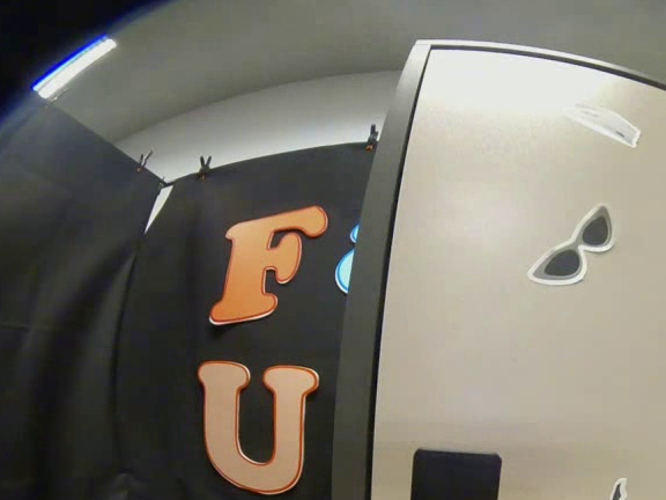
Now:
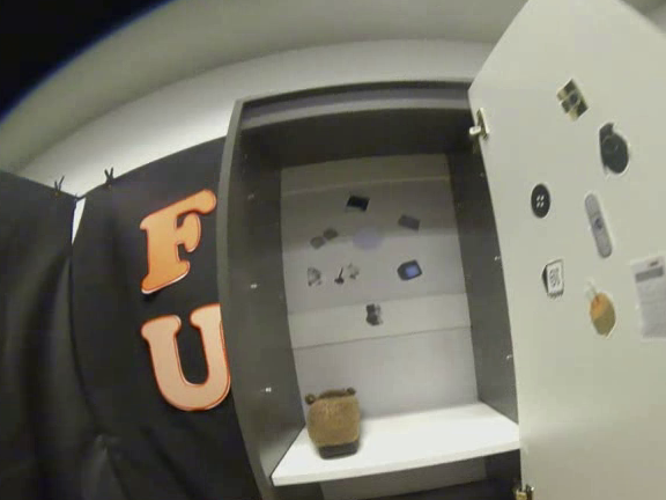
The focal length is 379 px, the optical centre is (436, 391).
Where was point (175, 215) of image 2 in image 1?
[271, 230]
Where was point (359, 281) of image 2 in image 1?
hidden
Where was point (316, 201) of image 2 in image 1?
hidden
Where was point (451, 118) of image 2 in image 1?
hidden
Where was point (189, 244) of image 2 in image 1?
[281, 274]
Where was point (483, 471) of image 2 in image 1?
out of view
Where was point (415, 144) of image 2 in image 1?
hidden
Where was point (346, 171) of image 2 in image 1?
hidden
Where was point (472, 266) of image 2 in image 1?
hidden
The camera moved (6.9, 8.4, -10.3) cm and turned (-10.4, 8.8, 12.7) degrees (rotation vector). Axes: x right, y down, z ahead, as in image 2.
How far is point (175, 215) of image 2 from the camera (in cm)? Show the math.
Match in image 1: (271, 230)
Lens distortion: too large to triangulate
Estimated depth ~ 71.9 cm
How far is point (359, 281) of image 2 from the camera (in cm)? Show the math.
Match in image 1: hidden, so can't triangulate
Estimated depth ~ 67.6 cm
